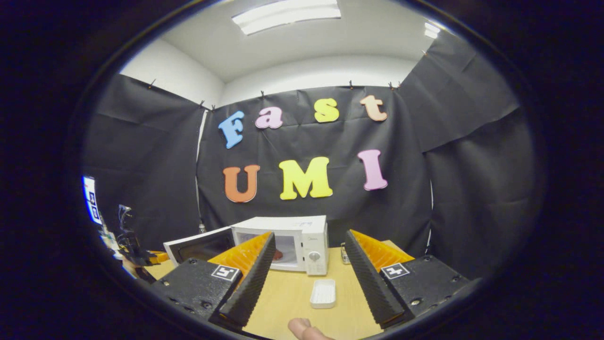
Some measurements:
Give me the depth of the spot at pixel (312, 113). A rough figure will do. 44 inches
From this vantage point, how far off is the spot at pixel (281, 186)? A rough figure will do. 41 inches
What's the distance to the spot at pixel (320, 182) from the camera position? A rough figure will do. 39 inches
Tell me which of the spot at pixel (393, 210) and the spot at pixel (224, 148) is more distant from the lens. the spot at pixel (224, 148)
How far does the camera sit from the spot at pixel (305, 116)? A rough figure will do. 44 inches
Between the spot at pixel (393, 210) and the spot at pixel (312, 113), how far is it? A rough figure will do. 40 inches
